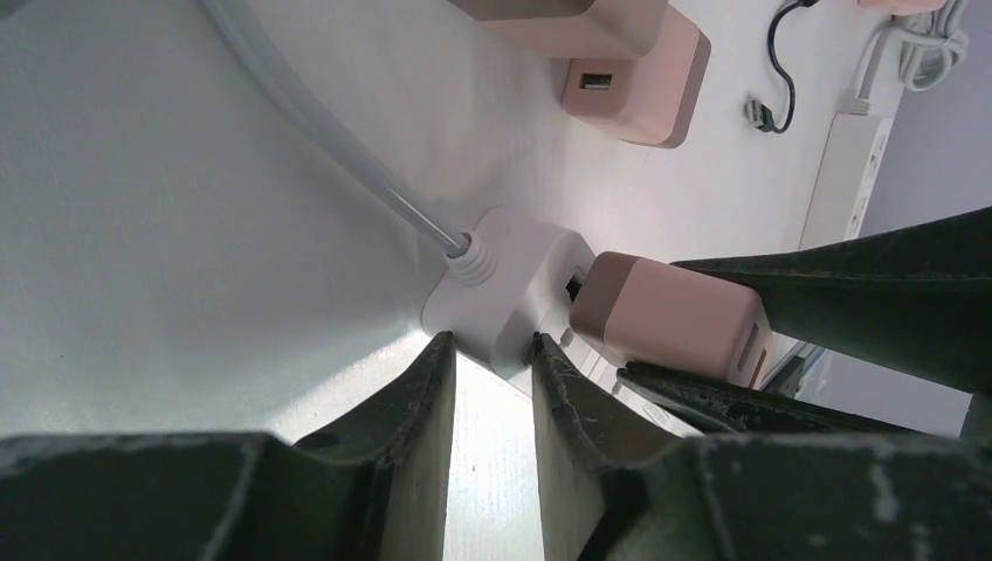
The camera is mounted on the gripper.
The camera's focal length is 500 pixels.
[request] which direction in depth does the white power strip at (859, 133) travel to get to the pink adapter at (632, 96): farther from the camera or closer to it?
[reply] closer
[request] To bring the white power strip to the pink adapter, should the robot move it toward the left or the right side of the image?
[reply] left
